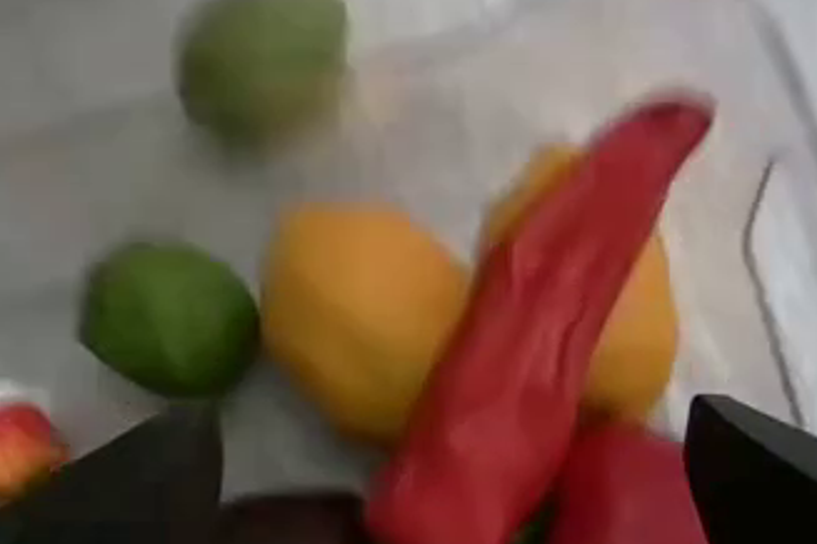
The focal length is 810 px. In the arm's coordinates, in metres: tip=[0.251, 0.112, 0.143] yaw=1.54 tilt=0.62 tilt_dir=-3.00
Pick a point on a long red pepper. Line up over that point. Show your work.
Long red pepper: at (465, 477)
Where the gripper would land: (466, 459)
Error right in the picture: about -0.001 m
Error up in the picture: about -0.004 m
Picture right, in the arm's axes = (cos(yaw), sin(yaw)) = (cos(1.54), sin(1.54)) = (0.031, 1.000)
Picture up, in the arm's axes = (-sin(yaw), cos(yaw)) = (-1.000, 0.031)
Move = error right * picture right + error up * picture up = -0.001 * (0.031, 1.000) + (-0.004) * (-1.000, 0.031) = (0.004, -0.001) m
Goal = tip + move = (0.251, 0.112) + (0.004, -0.001) = (0.255, 0.111) m
Distance to move = sqrt(0.004^2 + (-0.001)^2) = 0.004 m
Lined up already (within 0.02 m)? 0.004 < 0.02, so yes
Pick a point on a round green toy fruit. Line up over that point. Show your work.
Round green toy fruit: at (166, 305)
Where the gripper would land: (466, 459)
Error right in the picture: about -0.079 m
Error up in the picture: about 0.043 m
Picture right, in the arm's axes = (cos(yaw), sin(yaw)) = (cos(1.54), sin(1.54)) = (0.031, 1.000)
Picture up, in the arm's axes = (-sin(yaw), cos(yaw)) = (-1.000, 0.031)
Move = error right * picture right + error up * picture up = -0.079 * (0.031, 1.000) + 0.043 * (-1.000, 0.031) = (-0.045, -0.078) m
Goal = tip + move = (0.251, 0.112) + (-0.045, -0.078) = (0.206, 0.034) m
Distance to move = sqrt((-0.045)^2 + (-0.078)^2) = 0.090 m
Lined up already (within 0.02 m)? 0.090 >= 0.02, so no
